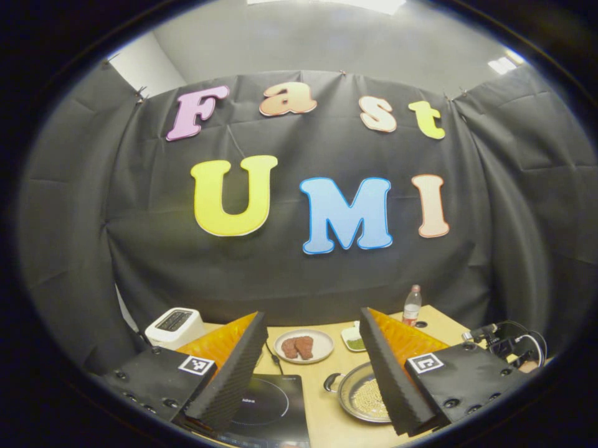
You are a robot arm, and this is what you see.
(1) depth from camera for pixel 245,122
Solution: 740 millimetres.
(2) depth from camera for pixel 318,308
Solution: 736 millimetres.
(3) depth from camera for pixel 304,305
Solution: 734 millimetres.
(4) depth from camera for pixel 304,369
Solution: 451 millimetres.
(5) depth from camera for pixel 289,371
Solution: 443 millimetres.
(6) depth from camera for pixel 415,306
Solution: 541 millimetres.
